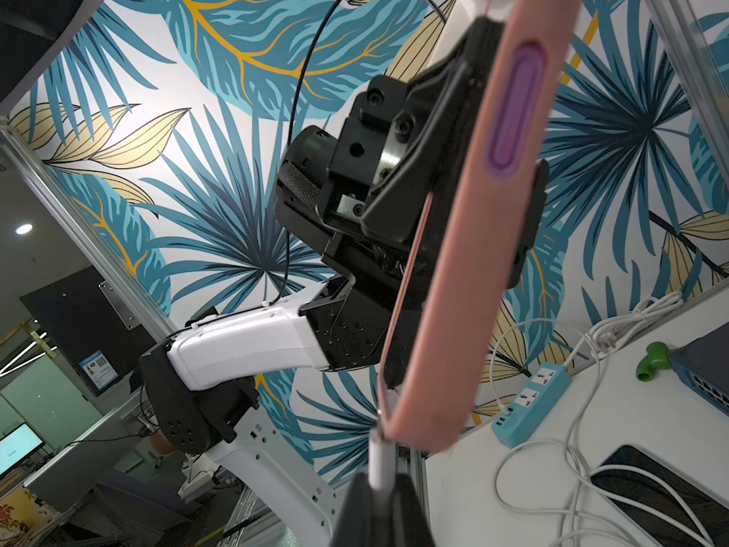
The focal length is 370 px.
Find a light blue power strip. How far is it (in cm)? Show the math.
Location: (516, 422)
Edges: (501, 442), (562, 367)
Apparent size = √((562 − 501)² + (442 − 367)²) = 97 px
Real size ≈ 16.3 cm
Distance from the camera = focal length × real size / apparent size = 370 × 16.3 / 97 = 62.2 cm
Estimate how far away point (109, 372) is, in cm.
78.3
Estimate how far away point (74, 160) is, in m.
0.680
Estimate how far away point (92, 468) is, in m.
0.805
